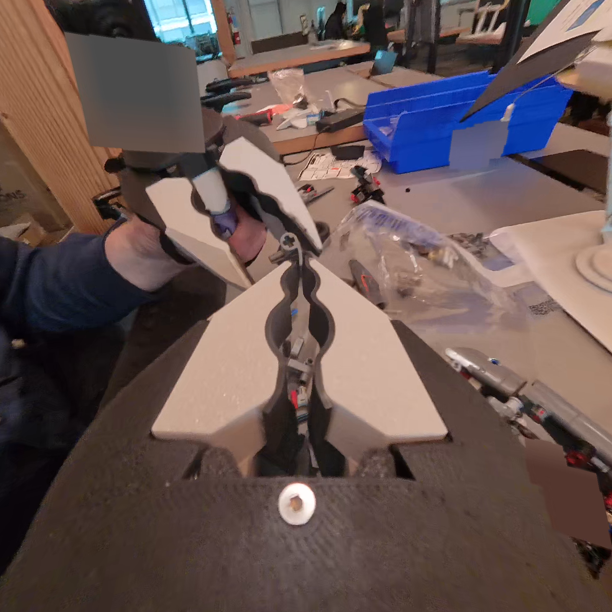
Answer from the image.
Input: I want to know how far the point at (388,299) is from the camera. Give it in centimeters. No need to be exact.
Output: 33 cm
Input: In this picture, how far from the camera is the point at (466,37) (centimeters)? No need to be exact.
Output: 237 cm
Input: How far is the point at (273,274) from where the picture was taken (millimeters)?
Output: 117 mm
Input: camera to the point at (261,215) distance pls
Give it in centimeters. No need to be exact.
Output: 21 cm
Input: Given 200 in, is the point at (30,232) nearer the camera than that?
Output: Yep
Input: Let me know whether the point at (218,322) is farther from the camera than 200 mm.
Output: Nope
